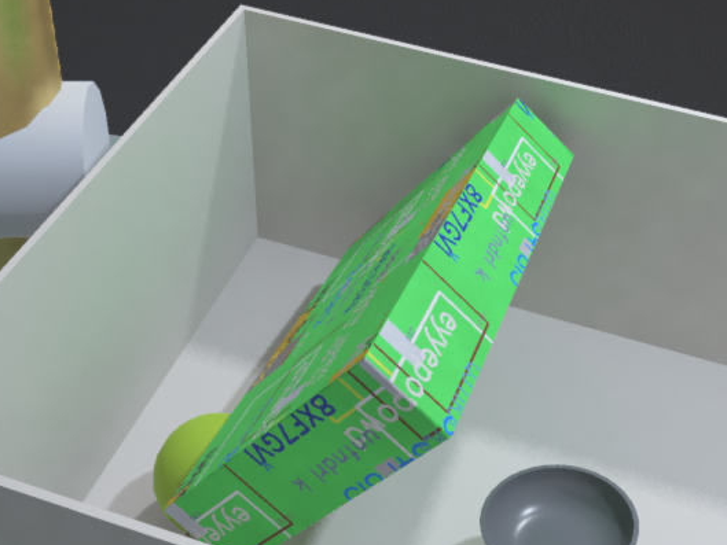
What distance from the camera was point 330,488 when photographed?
0.51m

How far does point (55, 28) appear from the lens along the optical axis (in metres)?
2.67

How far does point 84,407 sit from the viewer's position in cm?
65.0

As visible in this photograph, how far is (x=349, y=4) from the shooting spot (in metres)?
2.81

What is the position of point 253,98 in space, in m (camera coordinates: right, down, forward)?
(-0.082, -0.131, 0.773)

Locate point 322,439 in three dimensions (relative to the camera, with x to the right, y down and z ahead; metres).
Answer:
(-0.020, 0.080, 0.488)

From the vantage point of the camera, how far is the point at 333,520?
26.67 inches

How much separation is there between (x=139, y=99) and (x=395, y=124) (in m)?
1.83

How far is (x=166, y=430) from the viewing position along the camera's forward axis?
2.387 feet

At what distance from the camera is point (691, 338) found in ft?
2.55

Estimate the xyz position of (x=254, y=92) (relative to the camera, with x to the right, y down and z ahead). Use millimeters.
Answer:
(-81, -135, 769)

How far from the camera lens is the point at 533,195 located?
61.8 cm

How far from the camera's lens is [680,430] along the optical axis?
0.74 meters
